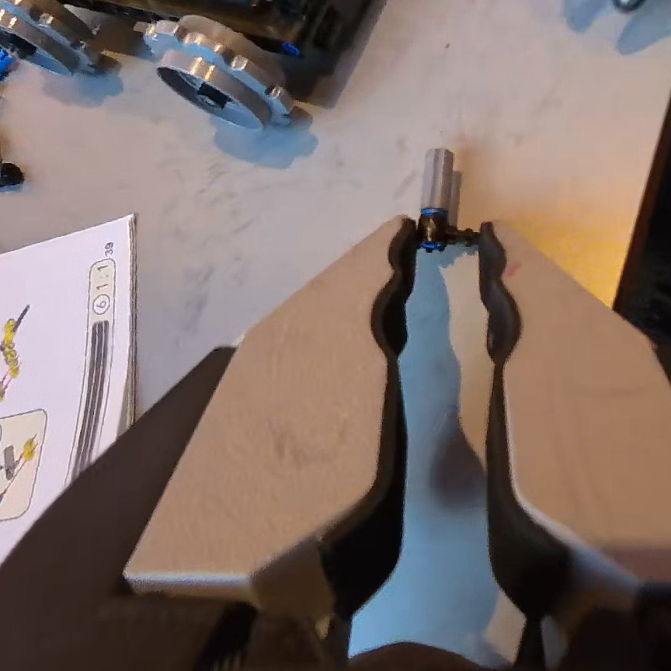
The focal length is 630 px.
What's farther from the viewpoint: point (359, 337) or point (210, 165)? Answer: point (210, 165)
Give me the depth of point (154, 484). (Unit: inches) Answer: ~3 inches
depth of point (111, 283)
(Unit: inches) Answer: ~8 inches
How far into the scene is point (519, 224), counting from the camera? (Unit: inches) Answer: ~6 inches
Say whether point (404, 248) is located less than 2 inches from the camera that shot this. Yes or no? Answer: no
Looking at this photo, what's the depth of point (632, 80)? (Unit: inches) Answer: ~5 inches
